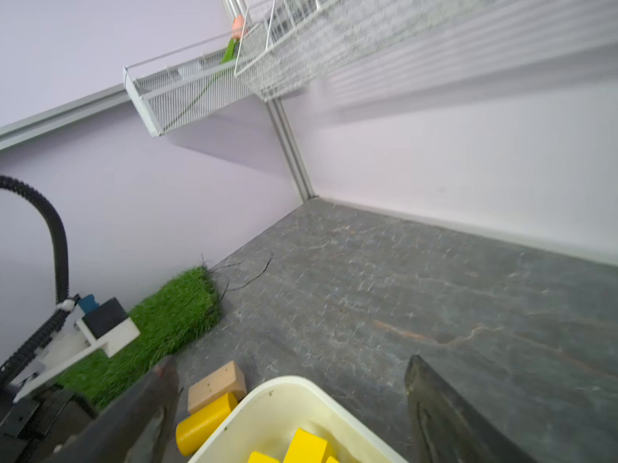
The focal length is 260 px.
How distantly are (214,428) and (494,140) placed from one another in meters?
0.436

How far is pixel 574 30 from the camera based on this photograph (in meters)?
0.244

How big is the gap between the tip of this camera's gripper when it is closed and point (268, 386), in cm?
16.2

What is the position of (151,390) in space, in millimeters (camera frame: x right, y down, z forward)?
(-50, 47, 79)

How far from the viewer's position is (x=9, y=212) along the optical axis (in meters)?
0.418

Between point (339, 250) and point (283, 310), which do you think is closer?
point (283, 310)

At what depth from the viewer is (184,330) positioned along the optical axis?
401 mm

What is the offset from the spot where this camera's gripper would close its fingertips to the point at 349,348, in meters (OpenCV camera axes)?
(0.053, 0.078, 0.216)

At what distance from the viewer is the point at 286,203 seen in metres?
0.727

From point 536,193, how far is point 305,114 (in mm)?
430

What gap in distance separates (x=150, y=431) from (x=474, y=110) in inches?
15.92

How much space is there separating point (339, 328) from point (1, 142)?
1.945ft

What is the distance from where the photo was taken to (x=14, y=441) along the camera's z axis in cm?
16.9

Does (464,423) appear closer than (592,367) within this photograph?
Yes

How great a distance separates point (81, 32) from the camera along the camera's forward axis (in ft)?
1.412

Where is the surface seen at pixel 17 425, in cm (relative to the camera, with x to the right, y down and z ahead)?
(-20.9, 12.9, 17.2)

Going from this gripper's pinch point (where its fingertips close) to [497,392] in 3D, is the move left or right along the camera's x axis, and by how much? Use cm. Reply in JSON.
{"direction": "right", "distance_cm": 16.3}

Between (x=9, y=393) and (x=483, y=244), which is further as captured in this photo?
(x=483, y=244)

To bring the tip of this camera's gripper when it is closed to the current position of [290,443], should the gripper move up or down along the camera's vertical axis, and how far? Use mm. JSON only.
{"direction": "down", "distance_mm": 129}

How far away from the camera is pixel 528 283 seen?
303mm

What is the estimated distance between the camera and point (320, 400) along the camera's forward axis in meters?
0.208

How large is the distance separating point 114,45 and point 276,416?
63.5 centimetres

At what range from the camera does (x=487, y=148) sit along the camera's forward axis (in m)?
0.338

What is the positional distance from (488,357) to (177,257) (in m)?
0.581

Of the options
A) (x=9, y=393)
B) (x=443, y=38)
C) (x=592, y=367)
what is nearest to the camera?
(x=9, y=393)

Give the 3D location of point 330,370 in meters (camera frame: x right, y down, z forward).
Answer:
(0.023, 0.145, 0.297)

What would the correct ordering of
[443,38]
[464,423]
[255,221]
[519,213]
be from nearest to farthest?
[464,423] → [443,38] → [519,213] → [255,221]
